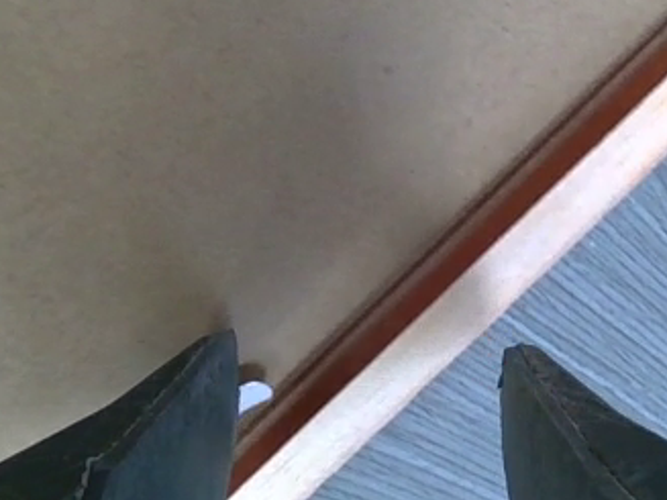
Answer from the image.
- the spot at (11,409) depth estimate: 15.1 centimetres
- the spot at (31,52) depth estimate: 12.3 centimetres
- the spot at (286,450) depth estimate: 16.5 centimetres
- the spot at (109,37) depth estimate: 12.6 centimetres
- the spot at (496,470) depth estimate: 21.7 centimetres
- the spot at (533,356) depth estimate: 13.2 centimetres
